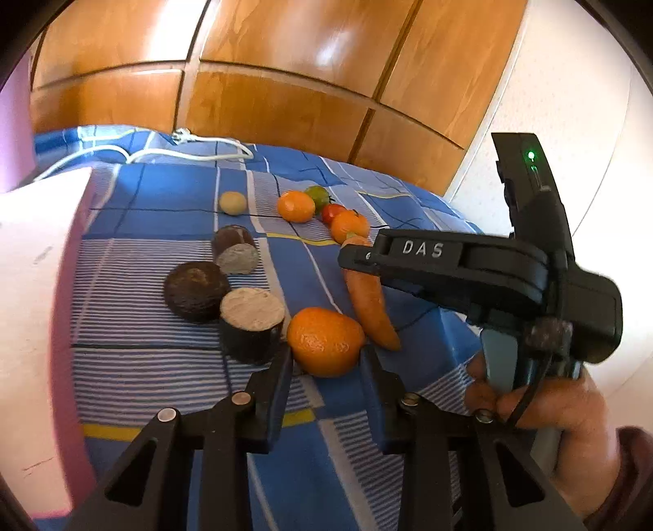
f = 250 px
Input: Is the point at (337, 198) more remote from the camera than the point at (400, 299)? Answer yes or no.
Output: Yes.
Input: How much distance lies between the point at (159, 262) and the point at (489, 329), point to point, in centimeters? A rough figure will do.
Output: 21 cm.
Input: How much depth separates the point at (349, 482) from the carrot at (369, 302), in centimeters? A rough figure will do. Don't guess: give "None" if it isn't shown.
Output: 8 cm.
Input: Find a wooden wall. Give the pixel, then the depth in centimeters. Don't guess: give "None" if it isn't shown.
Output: (286, 82), 36 cm
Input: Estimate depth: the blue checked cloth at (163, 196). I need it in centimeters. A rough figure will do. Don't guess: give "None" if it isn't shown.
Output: 21 cm.
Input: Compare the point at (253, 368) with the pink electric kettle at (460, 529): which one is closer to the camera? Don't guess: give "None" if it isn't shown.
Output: None
